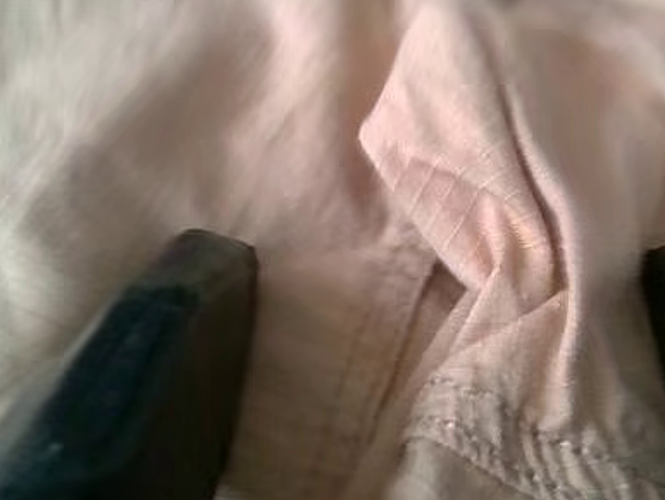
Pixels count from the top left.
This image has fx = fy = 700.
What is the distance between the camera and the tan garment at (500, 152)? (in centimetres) Close to 8.8cm.
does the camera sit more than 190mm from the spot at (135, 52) Nope.
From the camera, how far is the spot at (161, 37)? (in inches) Looks like 4.7in.
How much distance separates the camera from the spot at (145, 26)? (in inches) I'd say 4.7in.
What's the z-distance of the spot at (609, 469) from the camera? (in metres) Roughly 0.073m from the viewpoint.
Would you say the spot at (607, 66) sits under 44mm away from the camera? Nope.
